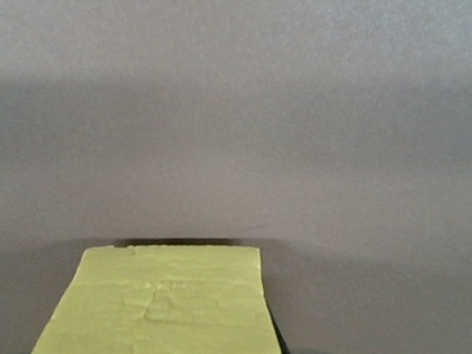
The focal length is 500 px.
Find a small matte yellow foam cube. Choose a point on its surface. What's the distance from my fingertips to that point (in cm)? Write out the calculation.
Where the fingertips would meet: pixel (169, 320), depth ~ 16.4 cm
Small matte yellow foam cube: pixel (157, 352), depth ~ 11.4 cm
Forward = object depth - fingertip depth = 11.4 - 16.4 = -5.0 cm
Right of the fingertips ~ 0.0 cm
Down from the fingertips ~ -1.1 cm
Total distance = sqrt(forward**2 + right**2 + down**2) = sqrt((-5.0)**2 + 0.0**2 + (-1.1)**2) = 5.1 cm
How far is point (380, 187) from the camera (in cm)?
17.2
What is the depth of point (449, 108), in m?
0.167
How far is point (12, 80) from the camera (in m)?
0.167
